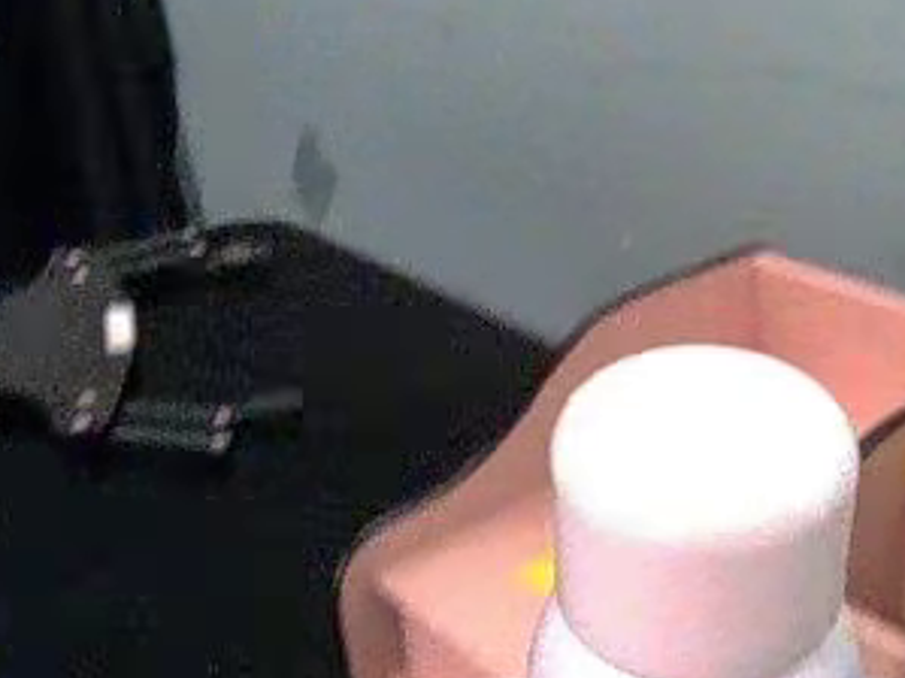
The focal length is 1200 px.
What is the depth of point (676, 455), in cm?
11.9
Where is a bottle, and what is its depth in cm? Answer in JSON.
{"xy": [691, 670], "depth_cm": 12.3}
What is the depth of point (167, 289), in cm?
43.5
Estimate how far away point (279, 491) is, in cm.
55.9
